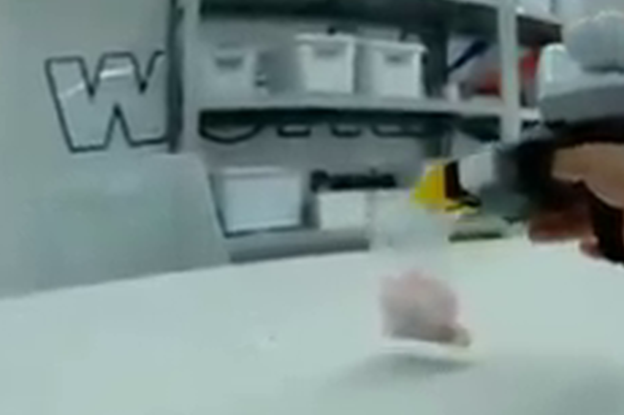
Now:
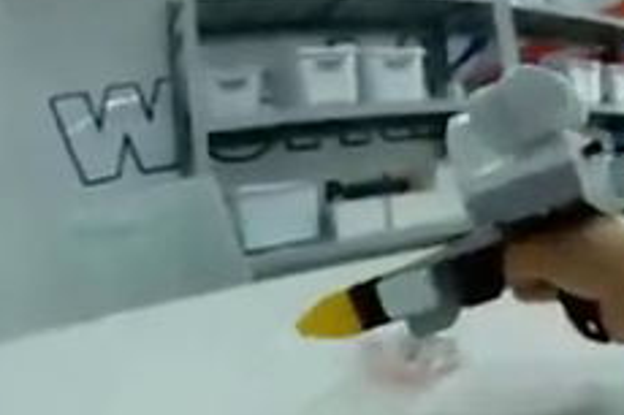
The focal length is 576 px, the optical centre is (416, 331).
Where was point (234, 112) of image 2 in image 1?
[228, 92]
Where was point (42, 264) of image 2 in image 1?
[20, 227]
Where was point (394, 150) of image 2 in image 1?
[384, 145]
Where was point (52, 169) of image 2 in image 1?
[40, 132]
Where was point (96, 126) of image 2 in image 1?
[88, 93]
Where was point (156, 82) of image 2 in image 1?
[152, 55]
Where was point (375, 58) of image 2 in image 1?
[375, 51]
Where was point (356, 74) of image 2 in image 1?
[354, 65]
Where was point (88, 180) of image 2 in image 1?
[74, 147]
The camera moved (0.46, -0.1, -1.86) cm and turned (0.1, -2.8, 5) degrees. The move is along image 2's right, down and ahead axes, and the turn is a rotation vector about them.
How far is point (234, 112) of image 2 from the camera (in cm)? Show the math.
In image 1: (228, 92)
Lens distortion: too large to triangulate
Estimated depth ≈ 242.5 cm
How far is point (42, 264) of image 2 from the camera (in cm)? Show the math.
In image 1: (20, 227)
Lens distortion: too large to triangulate
Estimated depth ≈ 247.4 cm
